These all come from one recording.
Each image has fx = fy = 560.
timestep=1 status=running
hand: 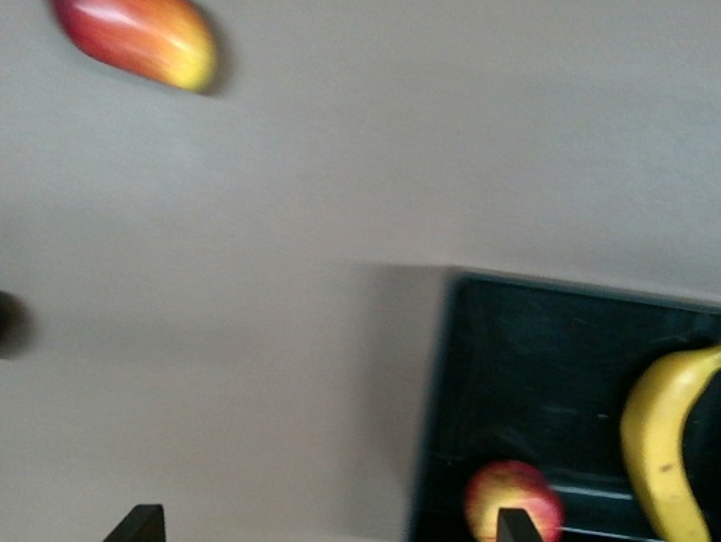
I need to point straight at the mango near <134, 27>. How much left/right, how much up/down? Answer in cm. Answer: 14.5 left, then 24.2 up
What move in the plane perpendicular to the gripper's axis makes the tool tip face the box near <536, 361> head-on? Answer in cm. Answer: 15.1 right, then 0.5 up
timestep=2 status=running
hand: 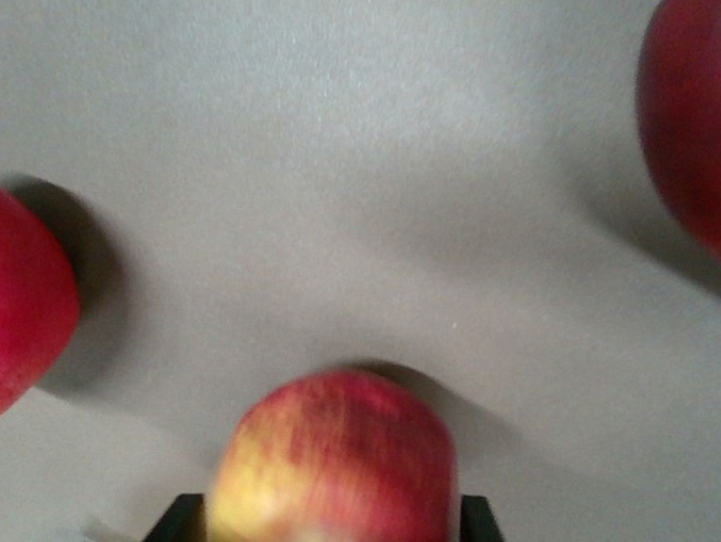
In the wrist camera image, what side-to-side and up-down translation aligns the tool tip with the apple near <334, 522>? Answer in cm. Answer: 0.4 right, then 2.3 up
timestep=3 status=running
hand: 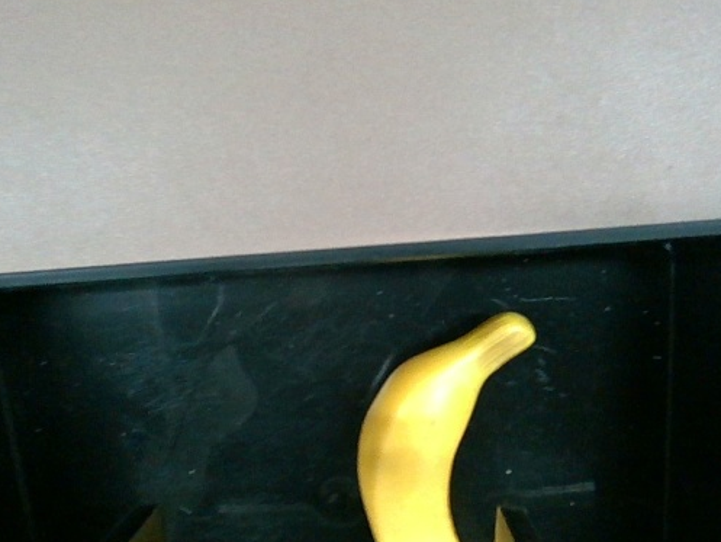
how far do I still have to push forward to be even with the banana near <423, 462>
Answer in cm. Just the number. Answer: 5.3
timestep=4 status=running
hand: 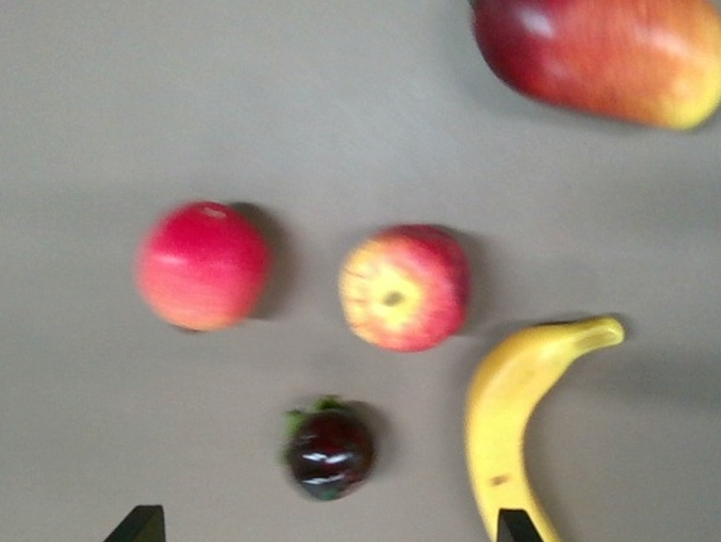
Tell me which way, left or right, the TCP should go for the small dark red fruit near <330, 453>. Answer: left
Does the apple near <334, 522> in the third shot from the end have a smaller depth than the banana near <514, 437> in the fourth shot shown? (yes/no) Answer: yes
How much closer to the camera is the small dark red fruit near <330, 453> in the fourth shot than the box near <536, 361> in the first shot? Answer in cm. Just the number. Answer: 11.6
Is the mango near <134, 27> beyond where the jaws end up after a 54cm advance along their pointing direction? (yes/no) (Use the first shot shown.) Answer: no
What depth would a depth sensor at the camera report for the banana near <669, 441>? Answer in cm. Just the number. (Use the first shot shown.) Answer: 44.0
